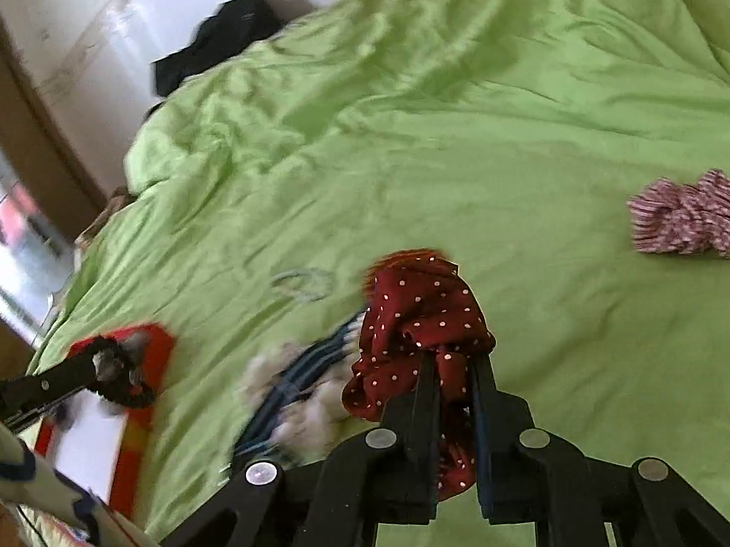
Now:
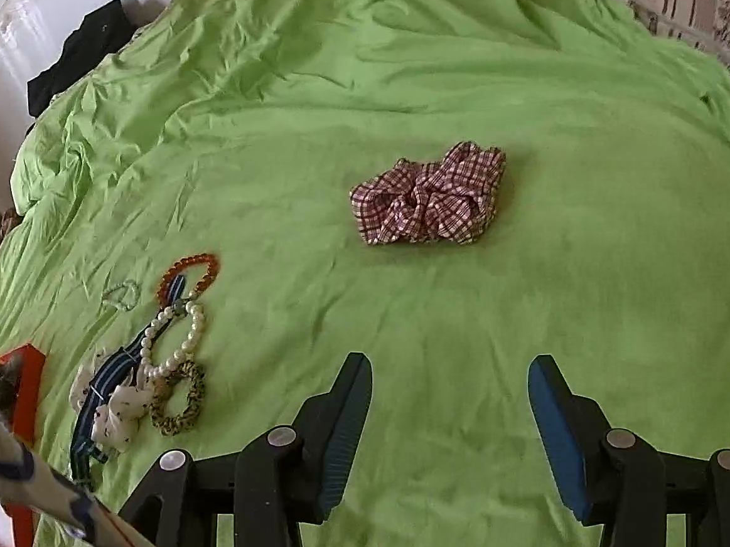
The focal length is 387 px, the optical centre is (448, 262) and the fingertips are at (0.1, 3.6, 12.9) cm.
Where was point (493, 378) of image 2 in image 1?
out of view
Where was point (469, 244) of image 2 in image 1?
out of view
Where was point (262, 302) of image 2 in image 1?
[523, 301]
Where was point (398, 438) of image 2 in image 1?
[694, 428]
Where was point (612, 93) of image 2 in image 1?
out of view
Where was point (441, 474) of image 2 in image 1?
out of view
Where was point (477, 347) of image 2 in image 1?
out of view
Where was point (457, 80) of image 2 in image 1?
[673, 110]
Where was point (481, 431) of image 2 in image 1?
out of view
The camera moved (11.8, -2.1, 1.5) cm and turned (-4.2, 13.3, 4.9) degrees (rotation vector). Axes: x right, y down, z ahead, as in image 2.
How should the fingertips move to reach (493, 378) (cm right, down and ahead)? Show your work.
Match in image 1: out of view, so can't triangulate
Estimated depth ≈ 17.9 cm
Right of the camera ≈ 2.1 cm
Down from the camera ≈ 5.6 cm
Offset = (right, down, depth) - fingertips = (2.1, 5.6, 17.9) - (0.1, 3.6, 12.9) = (2.0, 2.0, 5.0) cm
Would closing now pinch that exact spot? no
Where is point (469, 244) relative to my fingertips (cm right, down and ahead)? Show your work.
Match in image 1: out of view, so can't triangulate
Estimated depth ≈ 22.3 cm
Right of the camera = (x - centre x) * depth / focal length = (469 - 448) * 22.3 / 387 = 1.2 cm
Down from the camera = (y - centre y) * depth / focal length = (244 - 262) * 22.3 / 387 = -1.0 cm
Offset = (right, down, depth) - fingertips = (1.2, -1.0, 22.3) - (0.1, 3.6, 12.9) = (1.1, -4.6, 9.4) cm
Would closing now pinch that exact spot? no
